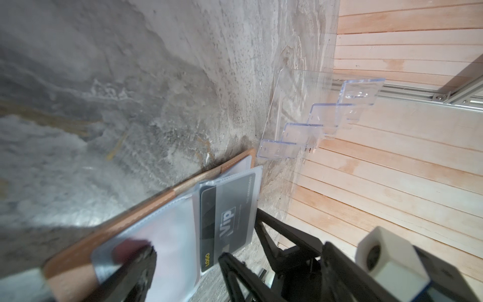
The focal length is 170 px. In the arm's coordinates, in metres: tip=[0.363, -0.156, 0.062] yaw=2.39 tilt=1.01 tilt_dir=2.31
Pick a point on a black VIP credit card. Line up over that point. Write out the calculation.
Black VIP credit card: at (224, 231)
Spot straight below the gripper: (183, 215)
Error right in the picture ≈ 0.027 m
Error up in the picture ≈ -0.036 m
Picture right, in the arm's axes = (cos(yaw), sin(yaw)) = (cos(2.39), sin(2.39)) = (-0.731, 0.683)
Picture up, in the arm's axes = (-sin(yaw), cos(yaw)) = (-0.683, -0.731)
Move = error right × picture right + error up × picture up = 0.027 × (-0.731, 0.683) + (-0.036) × (-0.683, -0.731) = (0.005, 0.045) m
Target = tip + move = (0.363, -0.156) + (0.005, 0.045) = (0.368, -0.111) m
Distance to move = √(0.005² + 0.045²) = 0.045 m
Lined up before moving (within 0.02 m)? 0.045 ≥ 0.02, so no
